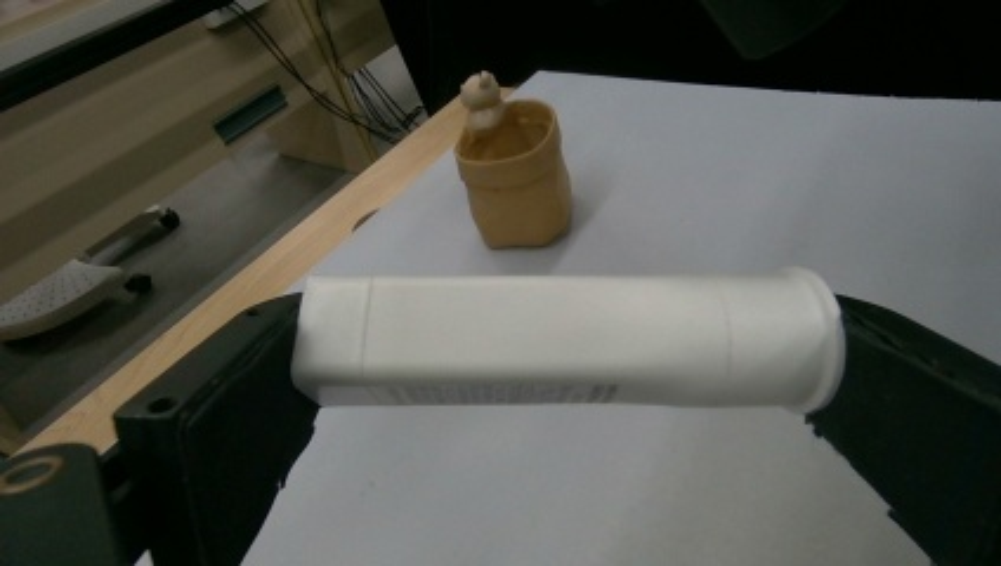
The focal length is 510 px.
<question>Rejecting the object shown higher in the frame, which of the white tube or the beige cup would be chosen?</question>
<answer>the white tube</answer>
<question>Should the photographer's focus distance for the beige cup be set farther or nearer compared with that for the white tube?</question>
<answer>farther</answer>
